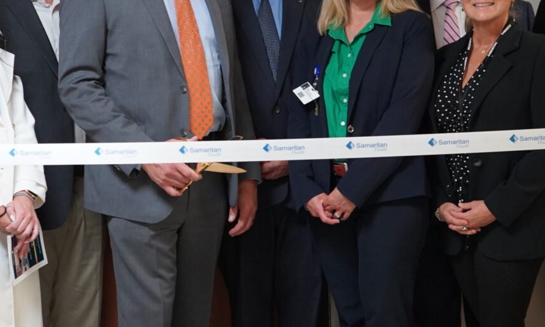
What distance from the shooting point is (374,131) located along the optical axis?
3.26 meters

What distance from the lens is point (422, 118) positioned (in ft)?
10.9

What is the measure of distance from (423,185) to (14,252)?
1.33 m

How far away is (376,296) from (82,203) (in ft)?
3.97

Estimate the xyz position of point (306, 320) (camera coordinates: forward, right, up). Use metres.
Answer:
(3.75, 0.13, -0.61)

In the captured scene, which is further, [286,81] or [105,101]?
[286,81]

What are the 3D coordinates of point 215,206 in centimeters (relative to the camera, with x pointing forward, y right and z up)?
(327, -19, -14)

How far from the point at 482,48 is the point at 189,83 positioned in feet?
3.26

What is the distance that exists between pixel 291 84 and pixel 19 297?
47.8 inches

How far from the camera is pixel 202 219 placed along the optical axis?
3.22 metres

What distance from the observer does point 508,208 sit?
310 cm

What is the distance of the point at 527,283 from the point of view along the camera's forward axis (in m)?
3.20

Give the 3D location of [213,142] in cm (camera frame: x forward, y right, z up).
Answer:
(289, -18, 6)

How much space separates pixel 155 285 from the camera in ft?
10.1

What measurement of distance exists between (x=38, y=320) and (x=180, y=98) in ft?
2.83

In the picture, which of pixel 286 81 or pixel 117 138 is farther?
pixel 286 81

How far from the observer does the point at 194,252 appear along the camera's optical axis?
3.22 m

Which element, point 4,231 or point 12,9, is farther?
point 12,9

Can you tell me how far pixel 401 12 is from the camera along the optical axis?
3.29 meters

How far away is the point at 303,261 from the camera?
371 centimetres

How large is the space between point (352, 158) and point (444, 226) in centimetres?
54
